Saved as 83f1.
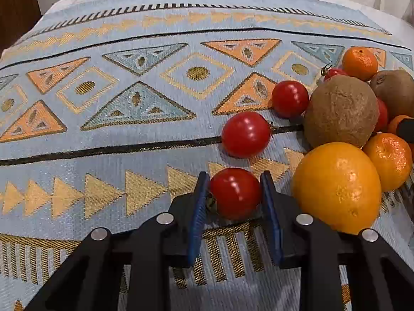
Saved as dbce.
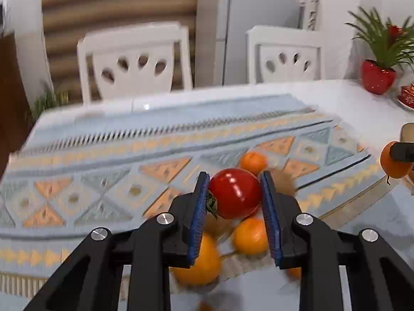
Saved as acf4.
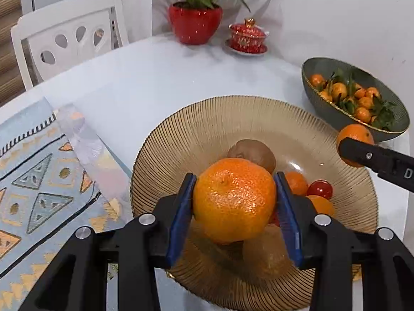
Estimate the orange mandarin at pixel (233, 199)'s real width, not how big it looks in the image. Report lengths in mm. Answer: 40 millimeters
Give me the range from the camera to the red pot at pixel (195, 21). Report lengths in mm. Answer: 527 millimeters
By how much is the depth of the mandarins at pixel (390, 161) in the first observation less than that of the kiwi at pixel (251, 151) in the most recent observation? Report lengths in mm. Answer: 134 millimeters
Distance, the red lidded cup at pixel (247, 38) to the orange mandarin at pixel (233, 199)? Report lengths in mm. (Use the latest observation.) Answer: 504 millimeters
